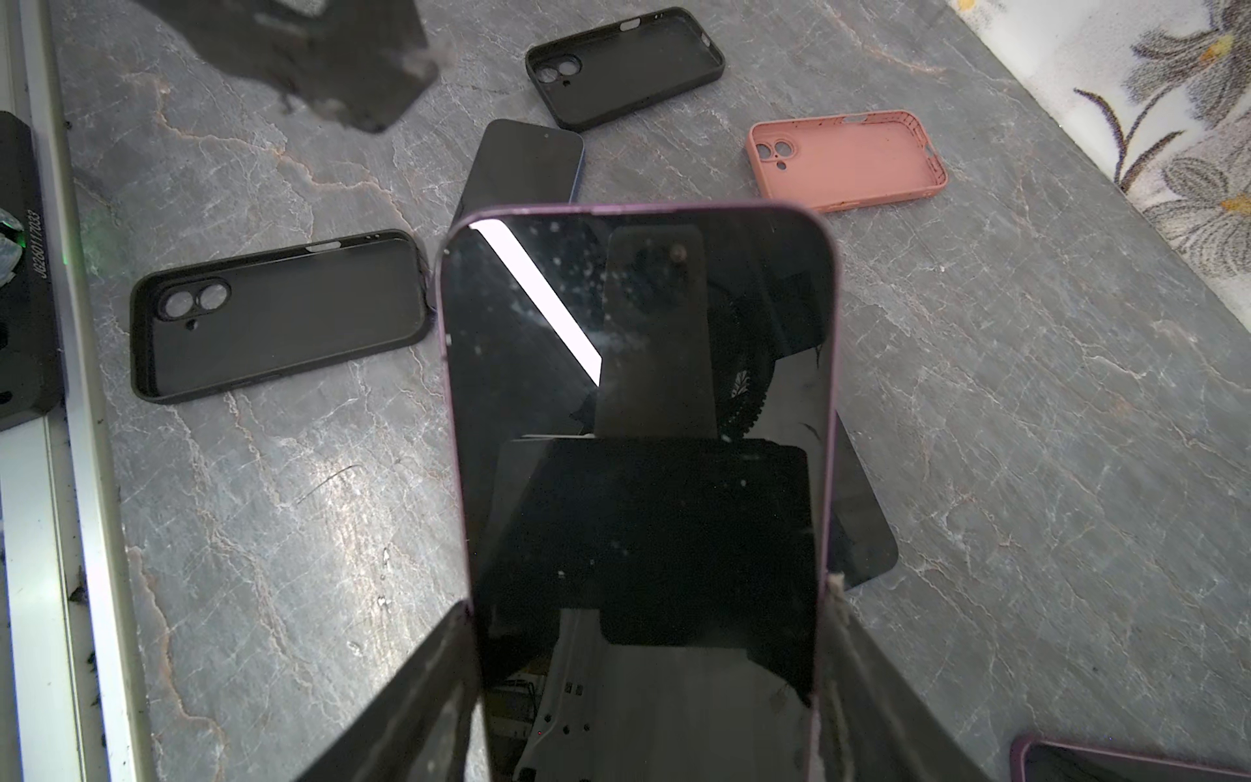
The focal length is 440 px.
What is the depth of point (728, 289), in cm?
7.7
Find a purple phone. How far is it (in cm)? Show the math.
Position in the image: (636, 327)
Edge pixels: (460, 490), (828, 493)
Span in the image = sqrt((828 - 460)^2 + (493 - 490)^2) = 368 px
True span ≈ 6.8 cm
Distance = focal length * true span / span in the image = 440 * 6.8 / 368 = 8.1 cm
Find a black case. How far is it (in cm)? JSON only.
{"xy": [653, 60], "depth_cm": 35.3}
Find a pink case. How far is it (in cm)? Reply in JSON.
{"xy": [862, 158], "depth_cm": 34.5}
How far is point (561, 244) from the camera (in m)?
0.076
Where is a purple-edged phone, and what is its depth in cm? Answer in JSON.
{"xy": [1066, 756], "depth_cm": 22.2}
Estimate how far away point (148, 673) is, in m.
0.202
